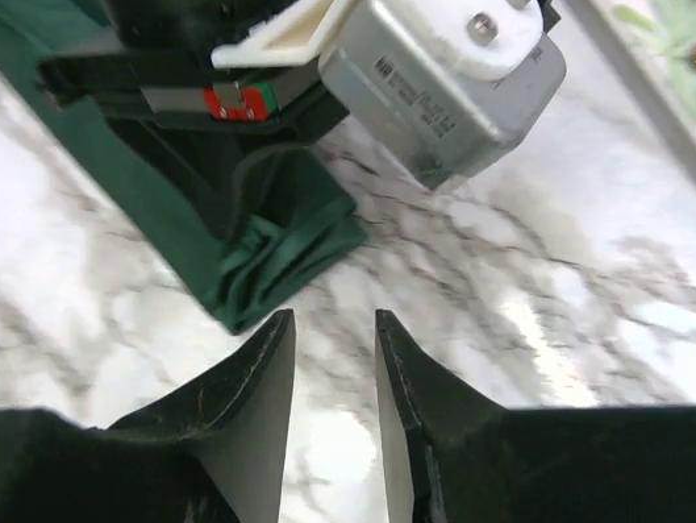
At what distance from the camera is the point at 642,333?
0.222 m

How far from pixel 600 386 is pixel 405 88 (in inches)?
7.24

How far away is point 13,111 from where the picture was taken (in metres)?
0.284

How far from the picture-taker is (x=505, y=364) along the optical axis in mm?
233

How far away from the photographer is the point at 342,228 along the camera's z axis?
0.780 feet

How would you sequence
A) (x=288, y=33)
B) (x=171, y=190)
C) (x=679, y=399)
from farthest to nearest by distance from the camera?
(x=171, y=190)
(x=679, y=399)
(x=288, y=33)

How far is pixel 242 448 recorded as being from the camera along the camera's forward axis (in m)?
0.079

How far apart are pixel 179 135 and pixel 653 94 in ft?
0.661

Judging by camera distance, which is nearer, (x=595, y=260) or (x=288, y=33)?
(x=288, y=33)

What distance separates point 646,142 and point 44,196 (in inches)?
11.89

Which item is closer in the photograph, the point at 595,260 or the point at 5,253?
the point at 595,260

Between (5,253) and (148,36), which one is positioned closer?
(148,36)

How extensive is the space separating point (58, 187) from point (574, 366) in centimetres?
27.5

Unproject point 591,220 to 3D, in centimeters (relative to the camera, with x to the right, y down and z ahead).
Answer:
(10.8, -1.8, 22.8)

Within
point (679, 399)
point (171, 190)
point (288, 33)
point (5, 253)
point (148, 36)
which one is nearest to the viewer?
point (288, 33)

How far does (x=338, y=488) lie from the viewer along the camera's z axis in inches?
9.66

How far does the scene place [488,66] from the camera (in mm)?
94

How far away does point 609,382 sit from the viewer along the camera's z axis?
0.736 feet

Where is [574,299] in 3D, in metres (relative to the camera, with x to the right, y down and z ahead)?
(0.101, 0.017, 0.228)

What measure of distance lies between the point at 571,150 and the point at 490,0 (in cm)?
15.1

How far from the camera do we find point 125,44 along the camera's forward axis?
0.148 metres

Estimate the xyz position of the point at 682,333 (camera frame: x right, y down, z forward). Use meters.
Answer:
(0.144, 0.031, 0.220)

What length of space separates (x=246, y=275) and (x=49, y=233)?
124 millimetres
